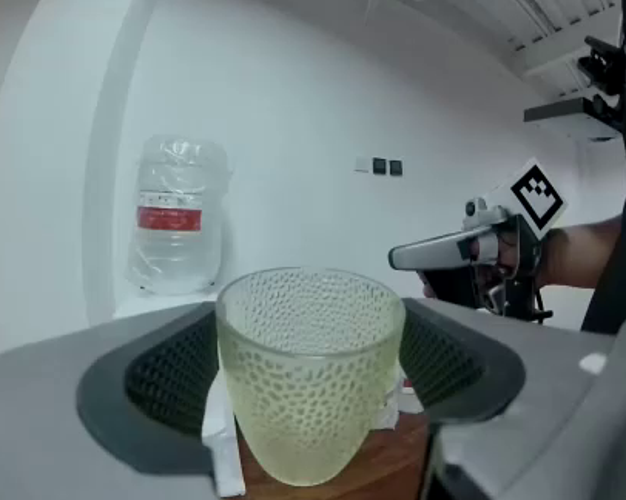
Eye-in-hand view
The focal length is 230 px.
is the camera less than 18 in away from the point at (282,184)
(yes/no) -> no
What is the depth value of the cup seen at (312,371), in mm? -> about 70 mm
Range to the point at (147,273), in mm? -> about 530 mm
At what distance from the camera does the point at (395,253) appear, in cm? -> about 25.4 cm
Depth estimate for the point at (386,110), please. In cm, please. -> about 142.2 cm
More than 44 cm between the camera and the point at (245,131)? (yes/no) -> yes
